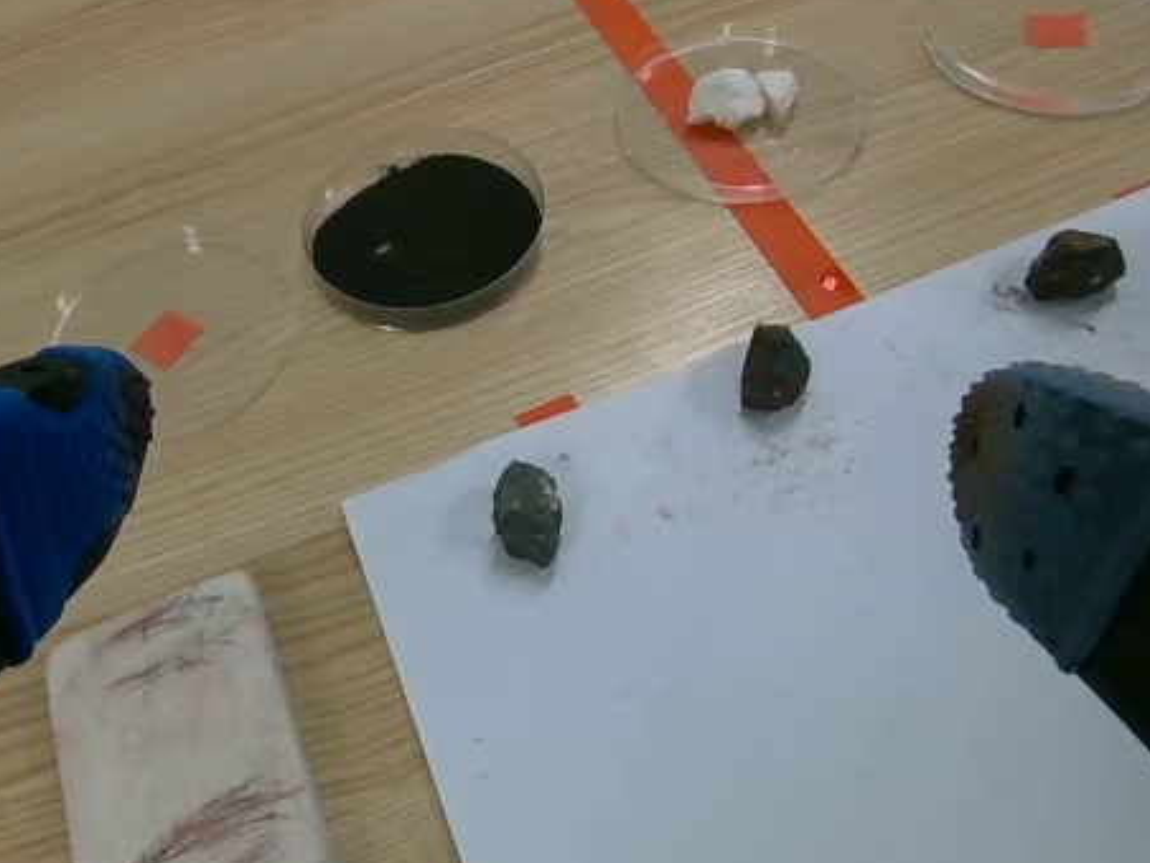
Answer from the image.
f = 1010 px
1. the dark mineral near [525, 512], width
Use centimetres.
approx. 1.9 cm
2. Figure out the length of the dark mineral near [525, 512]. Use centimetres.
approx. 2.7 cm
